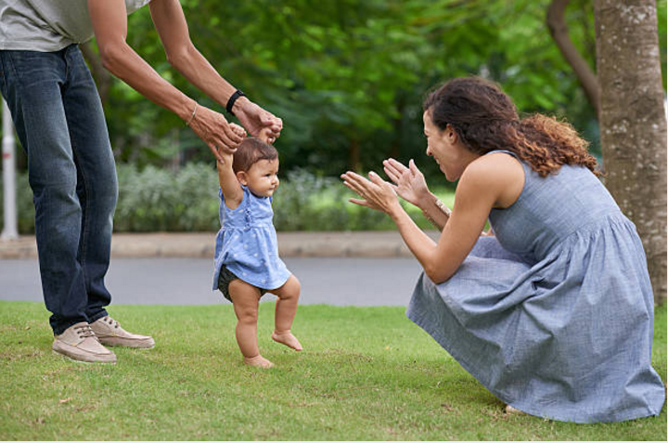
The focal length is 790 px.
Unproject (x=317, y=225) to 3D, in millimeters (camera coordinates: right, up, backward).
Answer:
(-271, -62, -13164)

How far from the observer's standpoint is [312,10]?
41.7ft

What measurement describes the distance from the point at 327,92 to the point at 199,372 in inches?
503

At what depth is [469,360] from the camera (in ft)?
10.5

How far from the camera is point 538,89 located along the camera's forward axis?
52.9 ft

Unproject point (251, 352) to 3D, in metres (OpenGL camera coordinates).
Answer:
(-0.39, -0.62, -3.74)

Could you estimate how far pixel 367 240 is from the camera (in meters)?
11.3

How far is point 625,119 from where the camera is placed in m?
5.85

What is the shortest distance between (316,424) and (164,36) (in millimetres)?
2182

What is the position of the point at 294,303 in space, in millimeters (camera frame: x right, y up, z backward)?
(-194, -402, -3885)

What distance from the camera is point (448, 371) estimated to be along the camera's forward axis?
3.88m

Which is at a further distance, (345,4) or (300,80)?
(300,80)

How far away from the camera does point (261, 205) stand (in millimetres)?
3793

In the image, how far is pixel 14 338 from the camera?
414 cm

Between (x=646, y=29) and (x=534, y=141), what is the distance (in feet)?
10.2

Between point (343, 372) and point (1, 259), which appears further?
point (1, 259)

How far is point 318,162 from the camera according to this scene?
2839 centimetres

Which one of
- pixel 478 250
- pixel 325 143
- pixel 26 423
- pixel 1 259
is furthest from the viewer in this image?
pixel 325 143

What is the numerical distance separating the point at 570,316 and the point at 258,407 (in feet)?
4.08

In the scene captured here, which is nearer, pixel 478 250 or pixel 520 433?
pixel 520 433

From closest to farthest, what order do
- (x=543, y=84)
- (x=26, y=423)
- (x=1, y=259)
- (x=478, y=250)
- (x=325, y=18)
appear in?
1. (x=26, y=423)
2. (x=478, y=250)
3. (x=1, y=259)
4. (x=325, y=18)
5. (x=543, y=84)

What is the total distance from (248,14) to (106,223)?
9.54 m

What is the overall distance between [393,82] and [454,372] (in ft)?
42.6
